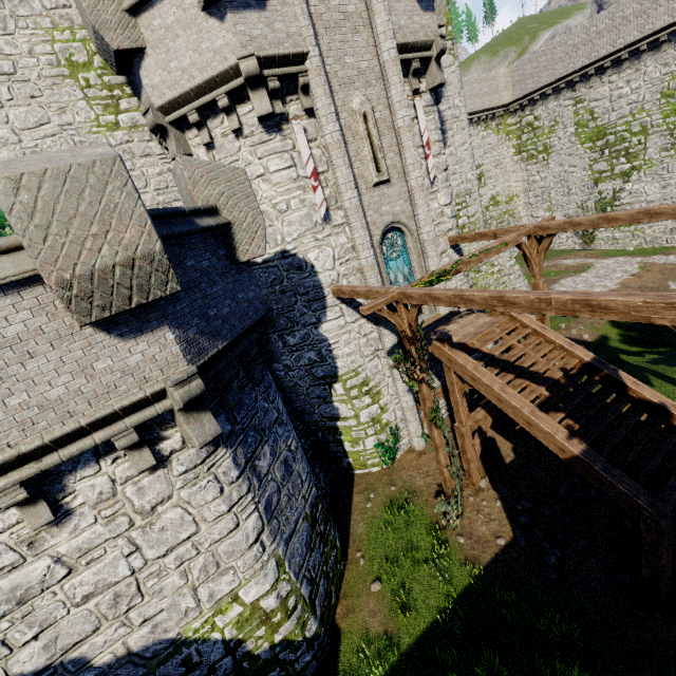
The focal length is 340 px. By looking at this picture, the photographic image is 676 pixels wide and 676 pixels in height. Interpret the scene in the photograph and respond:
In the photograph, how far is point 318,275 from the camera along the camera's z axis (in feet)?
37.4

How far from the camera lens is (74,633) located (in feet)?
18.6

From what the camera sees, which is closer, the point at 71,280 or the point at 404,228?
the point at 71,280

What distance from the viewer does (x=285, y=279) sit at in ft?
38.1

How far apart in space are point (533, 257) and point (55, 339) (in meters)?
12.6

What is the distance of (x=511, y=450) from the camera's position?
12.5 metres

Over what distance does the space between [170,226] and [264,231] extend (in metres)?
2.32

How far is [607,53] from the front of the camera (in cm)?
2336

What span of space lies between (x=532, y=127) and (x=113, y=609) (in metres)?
39.1

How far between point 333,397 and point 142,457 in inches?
317

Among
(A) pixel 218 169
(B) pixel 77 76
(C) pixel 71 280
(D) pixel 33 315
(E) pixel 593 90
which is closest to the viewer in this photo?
(C) pixel 71 280

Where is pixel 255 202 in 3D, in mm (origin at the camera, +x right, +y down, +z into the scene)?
(-1803, -2952, 7352)

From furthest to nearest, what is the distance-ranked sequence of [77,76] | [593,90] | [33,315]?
1. [593,90]
2. [77,76]
3. [33,315]

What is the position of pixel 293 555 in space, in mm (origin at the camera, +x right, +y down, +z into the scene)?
(-1081, 5228, 8141)

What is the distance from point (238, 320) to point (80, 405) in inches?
120

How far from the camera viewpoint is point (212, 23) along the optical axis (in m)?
8.70

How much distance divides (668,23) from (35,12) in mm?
32381

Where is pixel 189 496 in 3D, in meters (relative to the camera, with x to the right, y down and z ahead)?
(-2.76, 2.96, 6.29)

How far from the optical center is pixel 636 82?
23.2 m

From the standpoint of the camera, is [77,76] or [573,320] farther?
[573,320]

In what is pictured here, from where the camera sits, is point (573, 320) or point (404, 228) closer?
point (404, 228)

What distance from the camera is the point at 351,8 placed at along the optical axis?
10.5 metres

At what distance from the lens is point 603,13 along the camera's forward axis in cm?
2275
